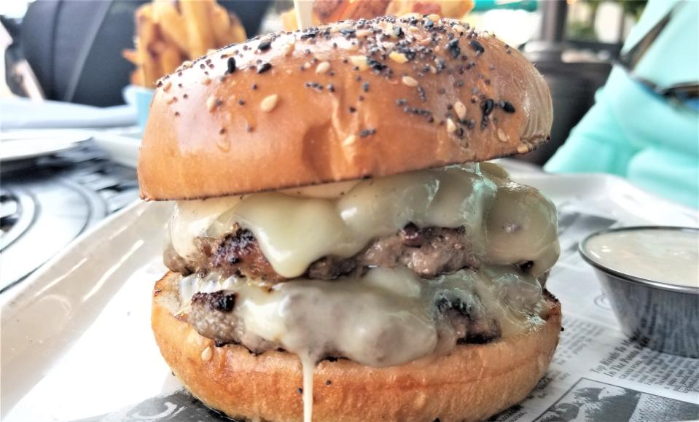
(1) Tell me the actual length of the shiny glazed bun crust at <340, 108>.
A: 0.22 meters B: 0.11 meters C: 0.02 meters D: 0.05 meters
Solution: B
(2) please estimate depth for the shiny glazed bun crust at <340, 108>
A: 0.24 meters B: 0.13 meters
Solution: A
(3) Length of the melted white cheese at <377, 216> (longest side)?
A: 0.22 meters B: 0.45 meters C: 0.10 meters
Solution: C
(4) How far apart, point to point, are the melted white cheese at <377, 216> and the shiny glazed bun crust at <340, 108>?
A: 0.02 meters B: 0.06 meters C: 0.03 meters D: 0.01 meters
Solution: C
